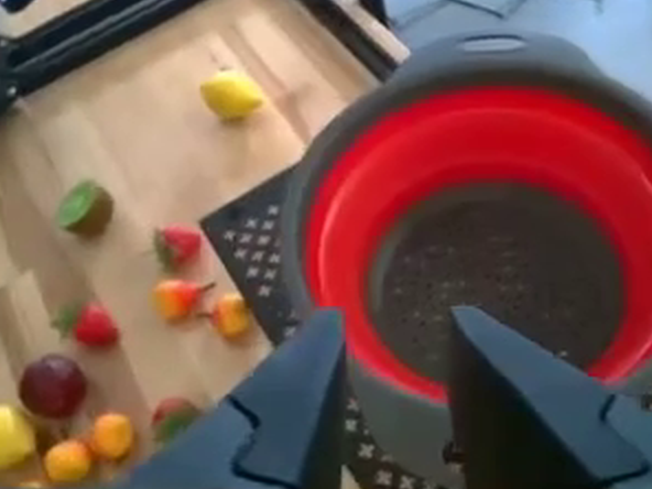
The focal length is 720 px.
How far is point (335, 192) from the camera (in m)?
0.372
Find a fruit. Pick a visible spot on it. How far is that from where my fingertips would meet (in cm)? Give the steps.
Where the fingertips would meet: at (408, 332), depth ≈ 10.9 cm
Fruit: at (51, 377), depth ≈ 52.3 cm
Ahead = object depth - fingertip depth = 52.3 - 10.9 = 41.4 cm
Right of the fingertips ≈ -22.1 cm
Down from the fingertips ≈ 10.4 cm
Straight-line distance = sqrt(ahead^2 + right^2 + down^2) = sqrt(41.4^2 + (-22.1)^2 + 10.4^2) = 48.1 cm
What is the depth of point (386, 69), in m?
0.683
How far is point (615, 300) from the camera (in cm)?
36.6
